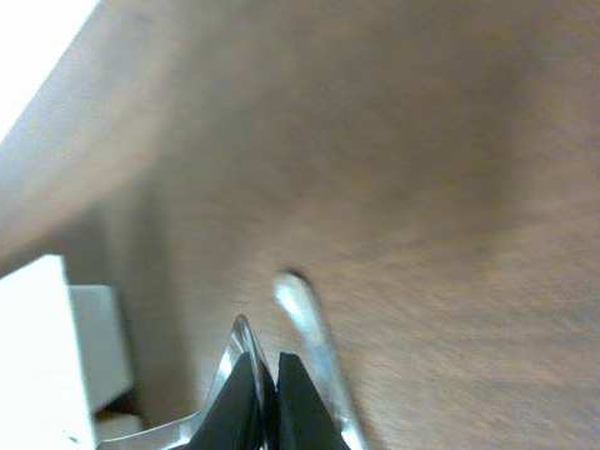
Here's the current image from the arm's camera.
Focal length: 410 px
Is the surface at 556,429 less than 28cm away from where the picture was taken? yes
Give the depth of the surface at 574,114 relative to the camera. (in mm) roughly 125mm
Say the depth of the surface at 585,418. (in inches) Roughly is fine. roughly 5in
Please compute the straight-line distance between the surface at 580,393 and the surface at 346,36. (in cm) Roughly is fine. roughly 15cm
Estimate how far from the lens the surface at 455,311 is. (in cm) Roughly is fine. roughly 15cm
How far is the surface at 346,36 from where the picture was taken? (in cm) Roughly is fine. roughly 17cm
